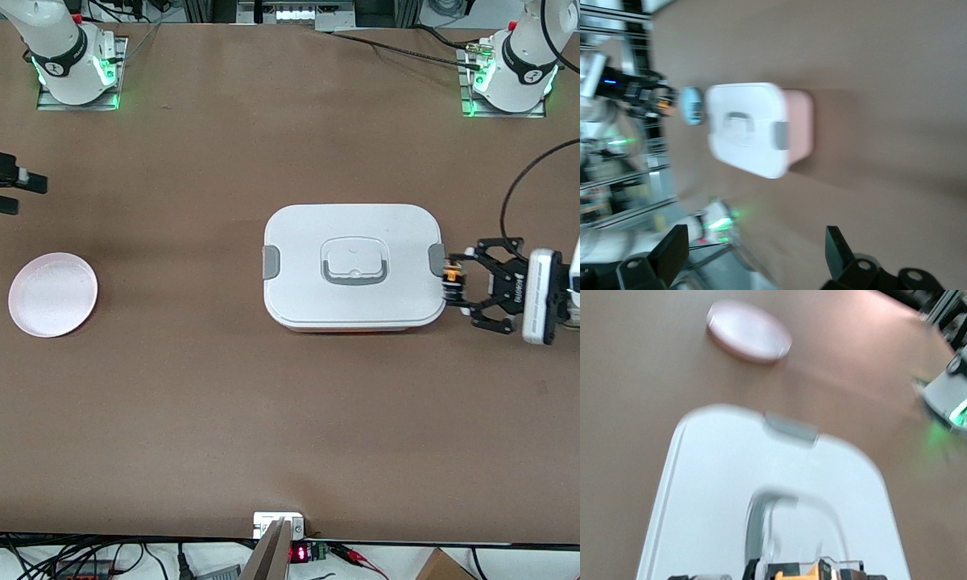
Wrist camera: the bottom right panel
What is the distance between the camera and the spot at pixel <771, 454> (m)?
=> 0.420 m.
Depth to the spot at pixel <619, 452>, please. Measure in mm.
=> 546 mm.
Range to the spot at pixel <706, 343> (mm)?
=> 831 mm.
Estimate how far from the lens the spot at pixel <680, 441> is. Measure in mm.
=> 387 mm.
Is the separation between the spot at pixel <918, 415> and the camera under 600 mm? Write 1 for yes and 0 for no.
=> 0
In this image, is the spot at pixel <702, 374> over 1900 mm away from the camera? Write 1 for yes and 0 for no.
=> 0
